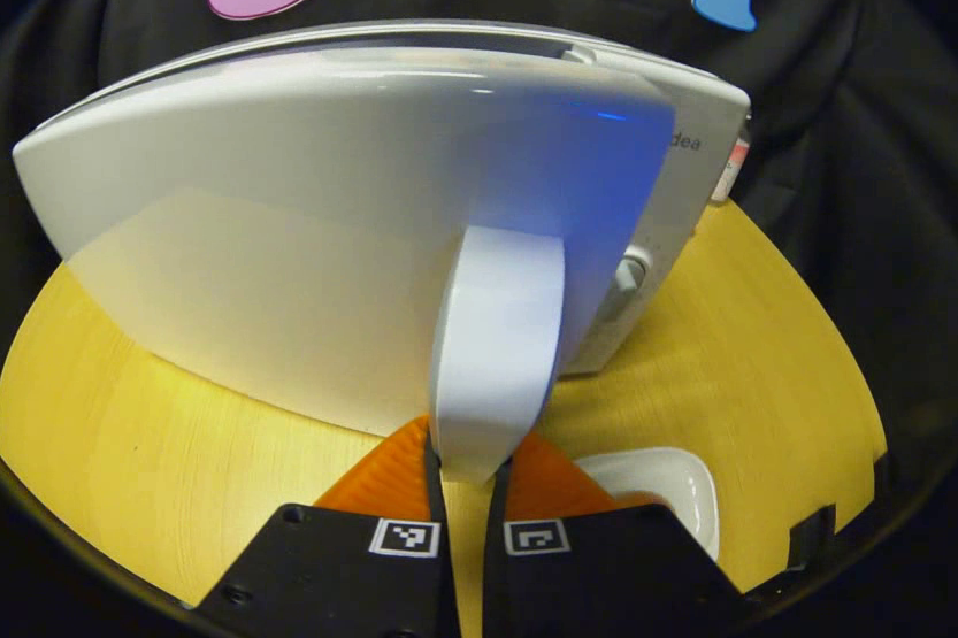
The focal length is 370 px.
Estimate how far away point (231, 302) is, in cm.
13.2
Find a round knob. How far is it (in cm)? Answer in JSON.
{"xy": [630, 276], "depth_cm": 15.8}
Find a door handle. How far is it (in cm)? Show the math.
Location: (499, 353)
Edge pixels: (433, 347), (555, 364)
Apparent size = sqrt((555 - 433)**2 + (364 - 347)**2) = 123 px
True size ~ 2.7 cm
Depth = focal length * true size / apparent size = 370 * 2.7 / 123 = 8.1 cm
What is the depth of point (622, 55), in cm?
10.1
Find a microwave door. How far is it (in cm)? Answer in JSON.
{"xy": [332, 192], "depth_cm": 9.1}
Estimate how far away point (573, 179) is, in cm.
8.1
